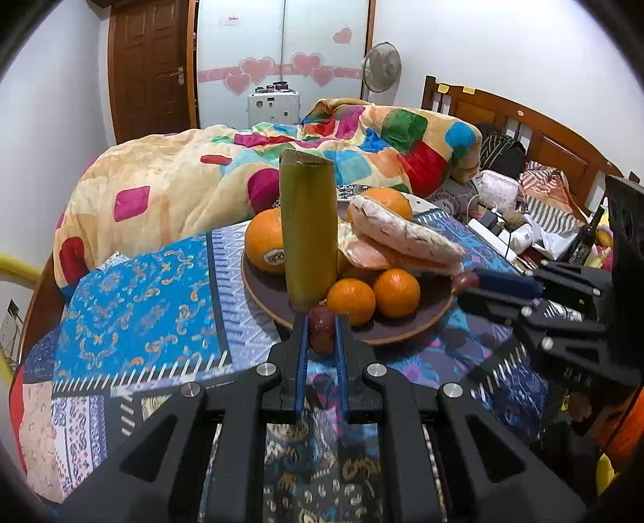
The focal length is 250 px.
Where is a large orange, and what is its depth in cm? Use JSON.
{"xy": [262, 240], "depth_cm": 18.8}
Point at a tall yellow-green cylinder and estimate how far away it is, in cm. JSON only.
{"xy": [307, 177], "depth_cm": 13.6}
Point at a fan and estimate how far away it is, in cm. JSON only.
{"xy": [381, 66], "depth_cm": 133.0}
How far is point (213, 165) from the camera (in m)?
0.502
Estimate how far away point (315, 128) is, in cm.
98.6
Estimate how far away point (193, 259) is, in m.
0.242
